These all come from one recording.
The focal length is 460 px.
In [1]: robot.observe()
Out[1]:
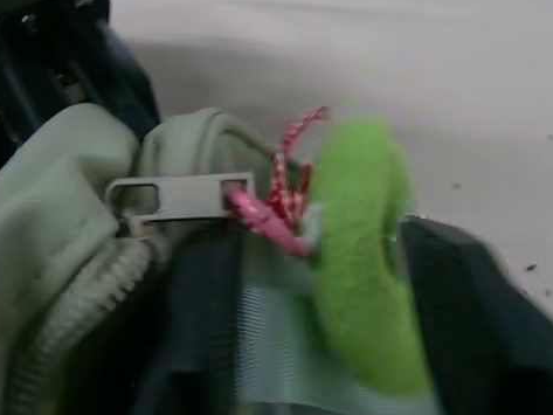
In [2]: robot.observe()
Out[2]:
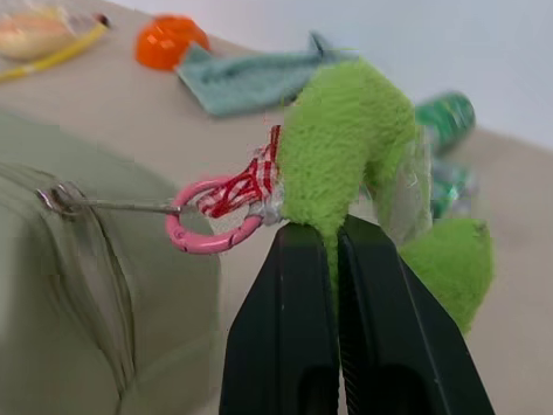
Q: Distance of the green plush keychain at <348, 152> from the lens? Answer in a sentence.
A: The distance from the camera to the green plush keychain at <348, 152> is 98 millimetres.
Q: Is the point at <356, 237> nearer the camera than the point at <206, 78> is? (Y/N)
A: Y
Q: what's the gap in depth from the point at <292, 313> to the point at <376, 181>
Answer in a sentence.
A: From the viewpoint, the point at <376, 181> is farther than the point at <292, 313> by approximately 45 millimetres.
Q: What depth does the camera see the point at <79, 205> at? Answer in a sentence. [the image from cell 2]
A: The camera's distance to the point at <79, 205> comes out to 136 millimetres.
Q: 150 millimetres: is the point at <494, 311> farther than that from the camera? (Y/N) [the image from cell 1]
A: N
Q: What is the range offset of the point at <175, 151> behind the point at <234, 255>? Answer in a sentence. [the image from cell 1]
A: The depth of the point at <175, 151> exceeds that of the point at <234, 255> by 27 millimetres.
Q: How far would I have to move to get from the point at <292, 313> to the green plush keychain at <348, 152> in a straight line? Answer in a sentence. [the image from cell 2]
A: A string stretched from the point at <292, 313> to the green plush keychain at <348, 152> would measure 43 millimetres.
